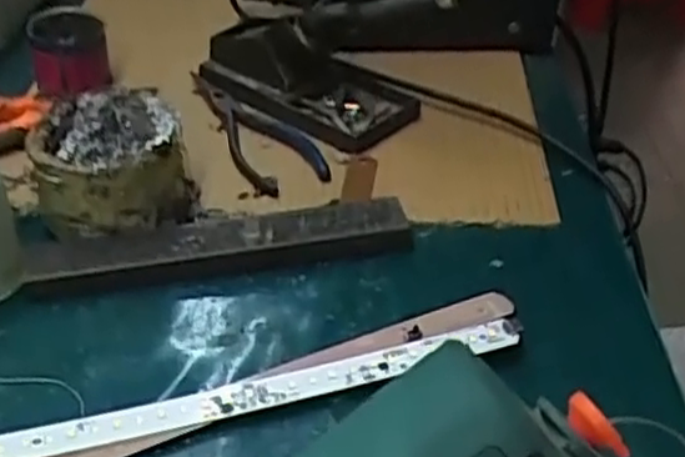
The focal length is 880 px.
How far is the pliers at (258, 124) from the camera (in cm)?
58.2
